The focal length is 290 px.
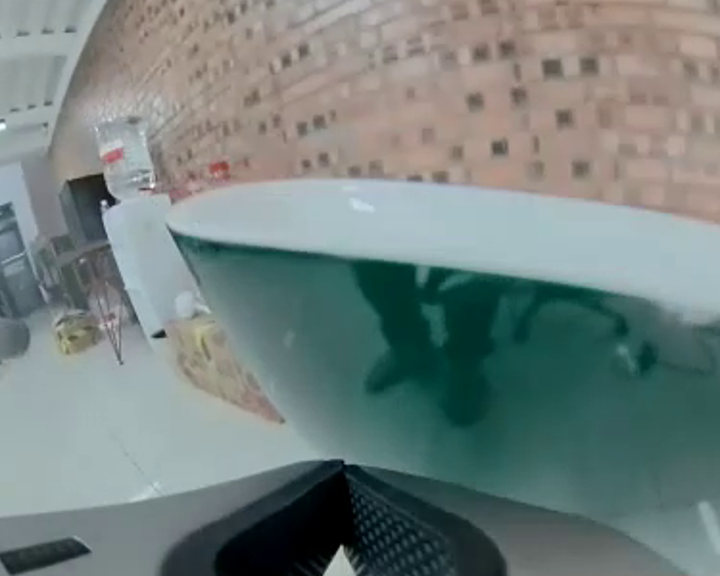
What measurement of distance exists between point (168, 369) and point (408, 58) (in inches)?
65.21

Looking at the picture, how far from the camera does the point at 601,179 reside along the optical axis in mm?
578

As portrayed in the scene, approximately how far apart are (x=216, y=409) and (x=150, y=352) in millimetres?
973

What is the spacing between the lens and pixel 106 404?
3.402 ft

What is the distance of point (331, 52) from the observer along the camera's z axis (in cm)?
76.8

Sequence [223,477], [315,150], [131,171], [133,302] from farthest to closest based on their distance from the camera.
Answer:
[133,302]
[131,171]
[315,150]
[223,477]

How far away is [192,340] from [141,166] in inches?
37.83

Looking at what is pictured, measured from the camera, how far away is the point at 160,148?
52.04 inches

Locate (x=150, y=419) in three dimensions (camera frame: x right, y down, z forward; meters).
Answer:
(-0.836, 0.509, 0.916)

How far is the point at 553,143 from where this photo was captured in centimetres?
60.7

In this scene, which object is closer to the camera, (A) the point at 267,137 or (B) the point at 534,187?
(B) the point at 534,187

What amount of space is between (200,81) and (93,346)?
2179mm

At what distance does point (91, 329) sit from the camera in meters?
1.890

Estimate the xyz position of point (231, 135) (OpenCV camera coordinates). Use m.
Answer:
(-0.514, -0.635, 1.066)

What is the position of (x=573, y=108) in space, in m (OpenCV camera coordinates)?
(0.502, -0.435, 0.555)

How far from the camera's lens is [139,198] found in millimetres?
1153

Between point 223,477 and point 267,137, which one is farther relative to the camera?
point 267,137

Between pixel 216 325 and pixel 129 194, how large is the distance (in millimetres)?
917

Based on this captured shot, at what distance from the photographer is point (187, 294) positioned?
1050 millimetres

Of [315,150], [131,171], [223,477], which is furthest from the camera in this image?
[131,171]

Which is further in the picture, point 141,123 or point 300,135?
point 141,123

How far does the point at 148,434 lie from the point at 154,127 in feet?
5.057

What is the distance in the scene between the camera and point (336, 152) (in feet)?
2.929
